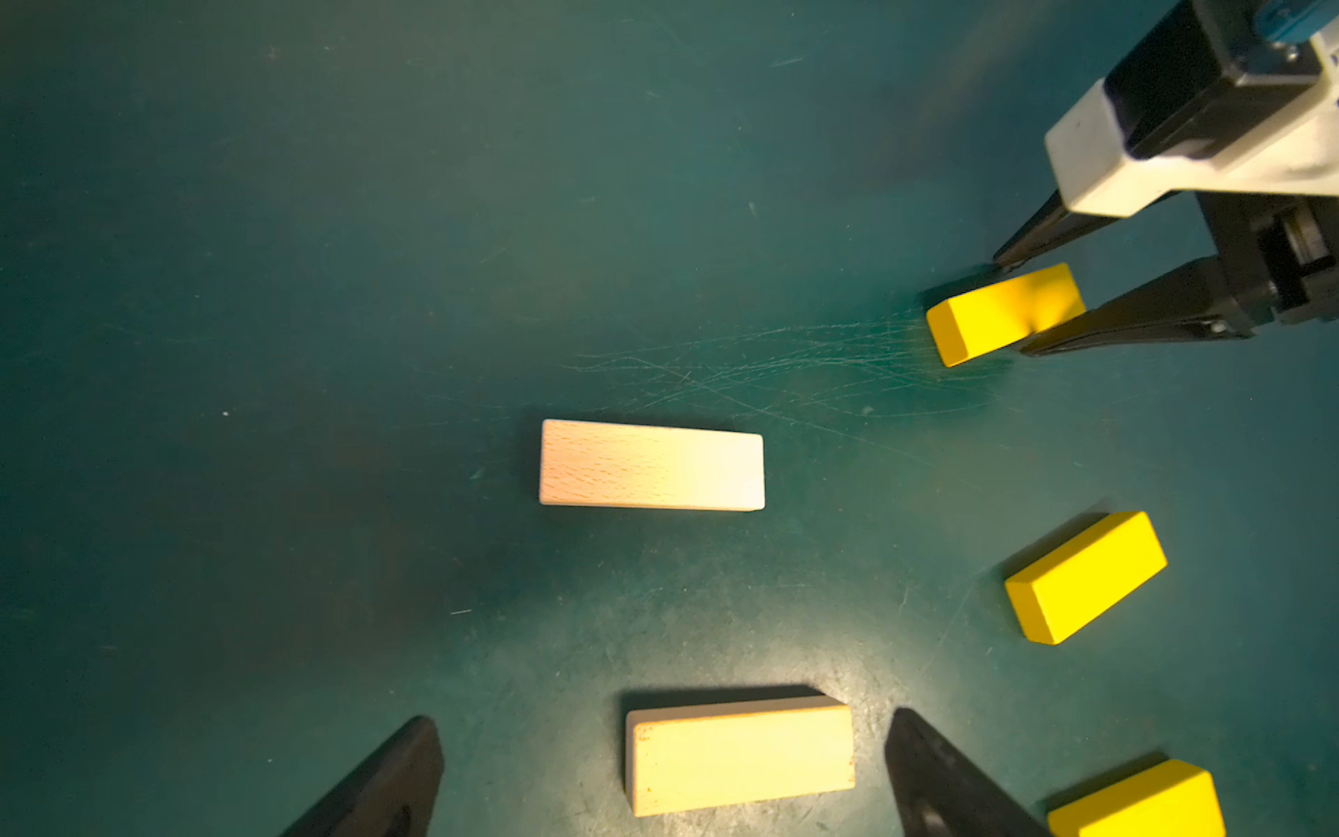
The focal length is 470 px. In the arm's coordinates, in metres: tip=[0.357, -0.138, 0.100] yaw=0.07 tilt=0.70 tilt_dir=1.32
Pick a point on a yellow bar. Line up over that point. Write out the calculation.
Yellow bar: pixel (722, 754)
Spot straight below the gripper: (608, 613)
Offset right in the image ≈ 0.040 m
Offset up in the image ≈ -0.045 m
Image right, in the arm's axes = (cos(yaw), sin(yaw)) = (cos(0.07), sin(0.07)) = (0.998, 0.070)
Image up, in the arm's axes = (-sin(yaw), cos(yaw)) = (-0.070, 0.998)
Move = offset right × image right + offset up × image up = 0.040 × (0.998, 0.070) + (-0.045) × (-0.070, 0.998) = (0.043, -0.042) m
Target = tip + move = (0.357, -0.138) + (0.043, -0.042) = (0.400, -0.180) m
Distance to move = √(0.043² + (-0.042)²) = 0.060 m
Lined up before the move (within 0.02 m)? 0.060 ≥ 0.02, so no
